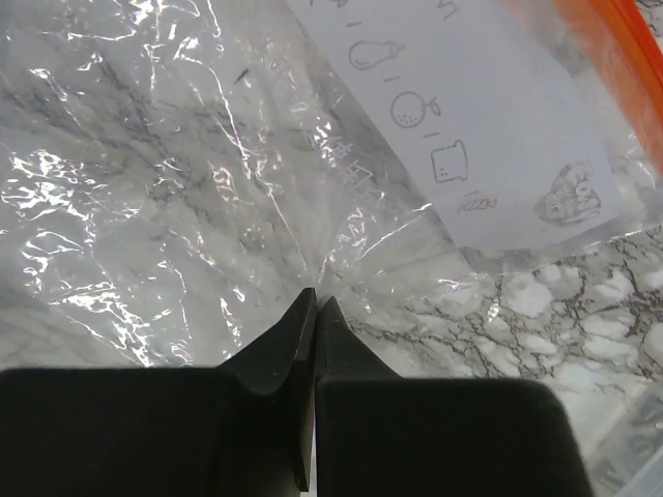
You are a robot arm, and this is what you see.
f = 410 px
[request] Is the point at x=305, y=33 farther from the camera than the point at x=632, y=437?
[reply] no
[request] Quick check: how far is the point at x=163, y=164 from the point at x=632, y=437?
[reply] 32.2 centimeters
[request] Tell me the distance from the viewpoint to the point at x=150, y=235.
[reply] 22.1 centimeters
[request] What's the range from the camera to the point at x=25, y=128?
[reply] 20.3 centimeters
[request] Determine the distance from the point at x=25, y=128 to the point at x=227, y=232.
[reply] 11.3 centimeters
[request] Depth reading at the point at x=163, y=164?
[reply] 20.5 centimeters
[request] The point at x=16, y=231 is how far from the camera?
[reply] 22.5 centimeters
